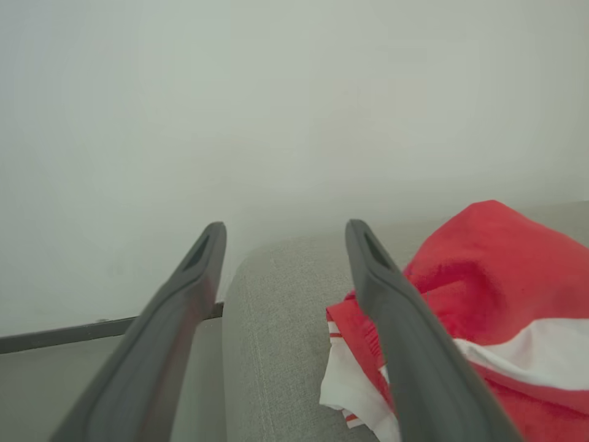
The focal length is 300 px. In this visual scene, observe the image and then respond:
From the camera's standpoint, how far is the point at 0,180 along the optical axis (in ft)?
1.573

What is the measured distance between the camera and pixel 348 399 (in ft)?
0.643

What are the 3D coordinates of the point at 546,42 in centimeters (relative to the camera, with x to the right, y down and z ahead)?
(51.1, -36.1, 63.0)

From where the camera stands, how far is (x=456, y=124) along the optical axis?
2.205 feet

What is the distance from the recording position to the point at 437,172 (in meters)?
0.723

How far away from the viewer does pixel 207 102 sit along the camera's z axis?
0.516 metres

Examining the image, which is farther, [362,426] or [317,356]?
[317,356]

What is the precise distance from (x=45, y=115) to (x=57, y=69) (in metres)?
0.078

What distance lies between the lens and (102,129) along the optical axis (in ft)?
1.610

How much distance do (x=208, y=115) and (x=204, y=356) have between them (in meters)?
0.515

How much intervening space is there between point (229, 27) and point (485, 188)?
698 millimetres

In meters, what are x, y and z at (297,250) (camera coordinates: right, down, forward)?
(0.005, 0.039, 0.412)

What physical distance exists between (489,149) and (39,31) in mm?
893

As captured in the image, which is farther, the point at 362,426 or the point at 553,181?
the point at 553,181

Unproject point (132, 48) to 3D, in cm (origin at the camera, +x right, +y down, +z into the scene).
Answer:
(-25.2, -26.9, 45.0)

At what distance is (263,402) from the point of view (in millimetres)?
251

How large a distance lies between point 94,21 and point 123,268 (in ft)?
1.494

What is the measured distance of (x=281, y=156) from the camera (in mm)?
603

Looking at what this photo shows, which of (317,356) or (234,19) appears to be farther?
(234,19)

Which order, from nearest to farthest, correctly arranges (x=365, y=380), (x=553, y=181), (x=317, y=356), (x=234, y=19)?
(x=365, y=380)
(x=317, y=356)
(x=234, y=19)
(x=553, y=181)

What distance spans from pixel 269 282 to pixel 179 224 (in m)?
0.334

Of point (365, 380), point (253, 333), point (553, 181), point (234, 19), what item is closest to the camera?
point (365, 380)

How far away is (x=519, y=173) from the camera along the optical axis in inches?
31.43
